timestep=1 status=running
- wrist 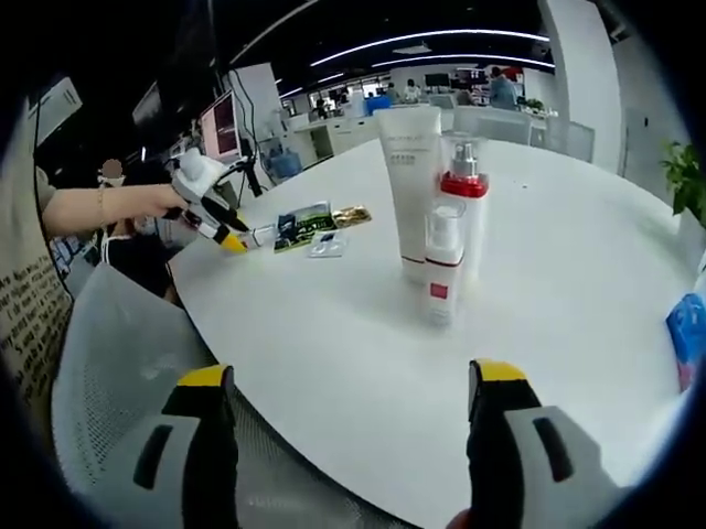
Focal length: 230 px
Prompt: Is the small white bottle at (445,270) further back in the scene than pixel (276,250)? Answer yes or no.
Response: no

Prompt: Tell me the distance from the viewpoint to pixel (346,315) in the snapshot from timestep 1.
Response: Its depth is about 24.8 cm.

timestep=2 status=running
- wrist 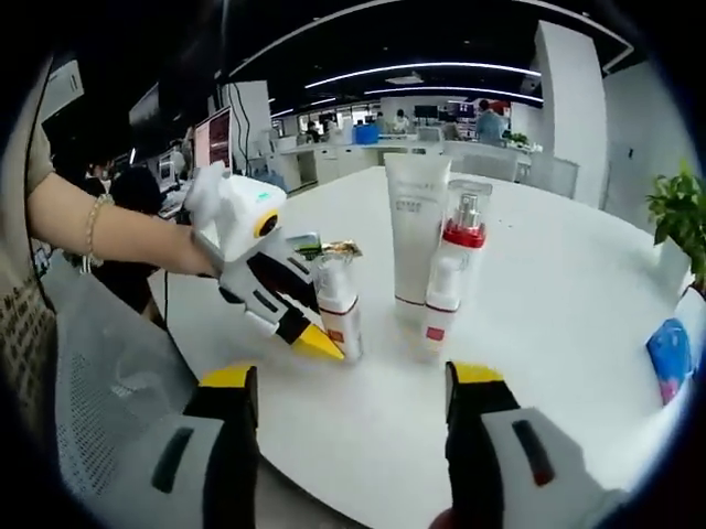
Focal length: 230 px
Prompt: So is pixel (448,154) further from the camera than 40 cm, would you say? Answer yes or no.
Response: yes

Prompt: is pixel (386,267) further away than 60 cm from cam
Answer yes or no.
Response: no

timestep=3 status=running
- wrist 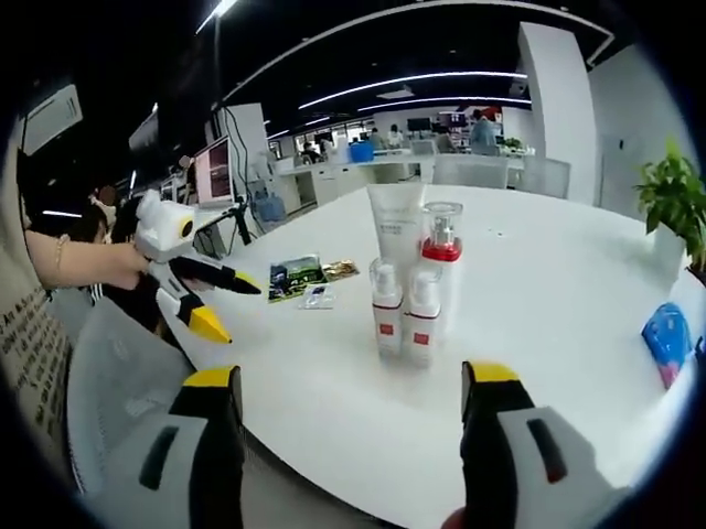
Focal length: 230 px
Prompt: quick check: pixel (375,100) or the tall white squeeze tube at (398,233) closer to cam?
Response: The tall white squeeze tube at (398,233) sits closer.

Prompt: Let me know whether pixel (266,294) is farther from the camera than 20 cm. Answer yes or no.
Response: yes

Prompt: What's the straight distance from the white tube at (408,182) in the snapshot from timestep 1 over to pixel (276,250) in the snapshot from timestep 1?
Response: I get 26.9 cm.

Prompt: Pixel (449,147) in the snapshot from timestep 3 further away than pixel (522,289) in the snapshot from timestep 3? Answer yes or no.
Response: yes

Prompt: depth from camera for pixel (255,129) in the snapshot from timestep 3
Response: Maybe 387.7 cm.

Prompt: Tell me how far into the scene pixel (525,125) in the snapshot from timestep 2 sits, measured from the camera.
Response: About 340.3 cm from the camera.

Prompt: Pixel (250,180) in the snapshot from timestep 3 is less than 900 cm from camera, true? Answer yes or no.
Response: yes

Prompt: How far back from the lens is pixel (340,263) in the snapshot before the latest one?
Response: Maybe 16.6 cm.

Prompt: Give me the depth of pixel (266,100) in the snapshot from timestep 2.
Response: I'd say 365.9 cm.

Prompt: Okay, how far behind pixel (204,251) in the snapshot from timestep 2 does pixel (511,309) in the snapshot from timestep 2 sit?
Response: by 8.6 cm

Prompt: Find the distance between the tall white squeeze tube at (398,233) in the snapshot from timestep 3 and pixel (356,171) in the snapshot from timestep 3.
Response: Best guess: 265.9 cm.

